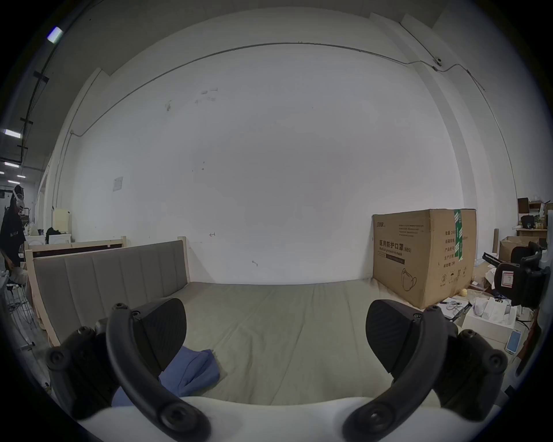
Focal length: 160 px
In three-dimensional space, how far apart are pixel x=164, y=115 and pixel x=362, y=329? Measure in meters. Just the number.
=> 2.374
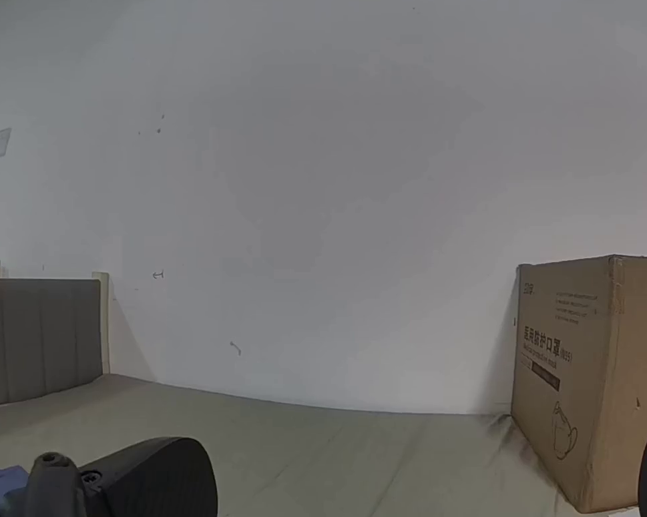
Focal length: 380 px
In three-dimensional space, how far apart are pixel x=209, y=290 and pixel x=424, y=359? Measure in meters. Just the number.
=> 0.758
